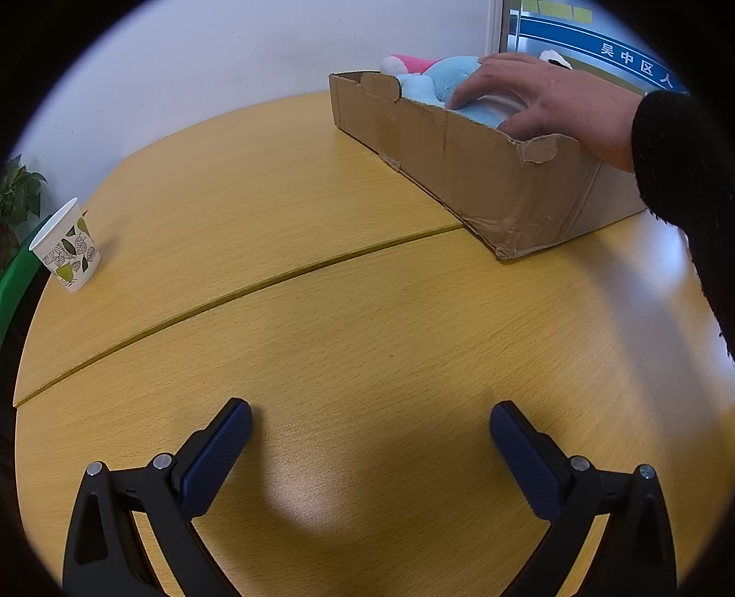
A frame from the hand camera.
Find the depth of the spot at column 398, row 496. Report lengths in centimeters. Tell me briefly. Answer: Somewhere near 10.2 centimeters.
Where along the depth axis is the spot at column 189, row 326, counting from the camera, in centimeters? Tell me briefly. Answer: Maybe 15.5 centimeters.
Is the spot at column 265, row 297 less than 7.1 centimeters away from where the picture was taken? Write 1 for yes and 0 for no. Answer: 0
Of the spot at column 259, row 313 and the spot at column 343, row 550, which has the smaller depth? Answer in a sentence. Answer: The spot at column 343, row 550 sits closer.
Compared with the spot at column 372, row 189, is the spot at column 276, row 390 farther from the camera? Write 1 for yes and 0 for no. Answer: 0
